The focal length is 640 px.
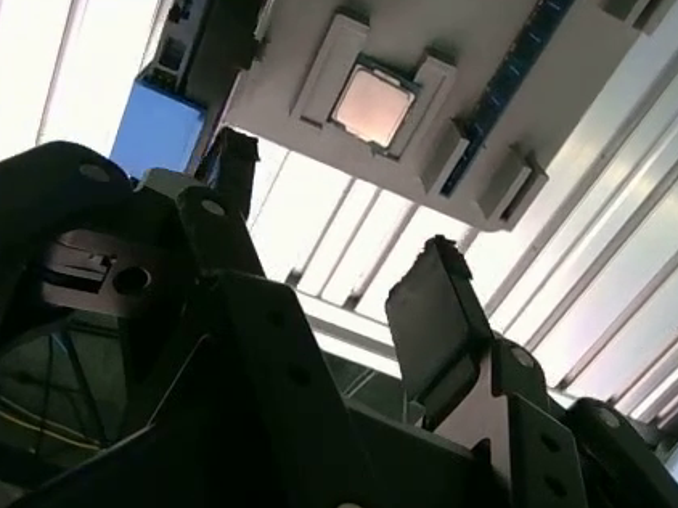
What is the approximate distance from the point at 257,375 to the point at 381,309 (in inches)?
12.96

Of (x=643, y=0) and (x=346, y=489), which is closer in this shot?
(x=346, y=489)

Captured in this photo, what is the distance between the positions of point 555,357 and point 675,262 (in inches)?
3.65

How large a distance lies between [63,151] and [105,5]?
237 millimetres

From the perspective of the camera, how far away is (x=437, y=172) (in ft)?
1.066

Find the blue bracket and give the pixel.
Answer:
[156,129]

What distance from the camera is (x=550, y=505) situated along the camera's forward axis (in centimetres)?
8.3

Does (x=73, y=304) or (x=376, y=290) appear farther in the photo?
(x=376, y=290)

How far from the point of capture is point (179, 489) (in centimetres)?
6.7

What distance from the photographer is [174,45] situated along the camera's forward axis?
162 mm

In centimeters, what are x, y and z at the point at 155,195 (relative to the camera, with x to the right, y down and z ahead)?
(-3.2, -1.0, 11.0)

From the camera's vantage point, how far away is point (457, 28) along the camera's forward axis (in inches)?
12.06

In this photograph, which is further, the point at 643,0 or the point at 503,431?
the point at 643,0

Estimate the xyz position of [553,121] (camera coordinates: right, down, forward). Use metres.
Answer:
(0.109, -0.068, 0.334)

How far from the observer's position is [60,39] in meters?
0.310

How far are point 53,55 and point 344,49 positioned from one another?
14.8cm

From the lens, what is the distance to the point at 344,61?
30.5 centimetres

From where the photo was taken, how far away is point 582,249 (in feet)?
1.260
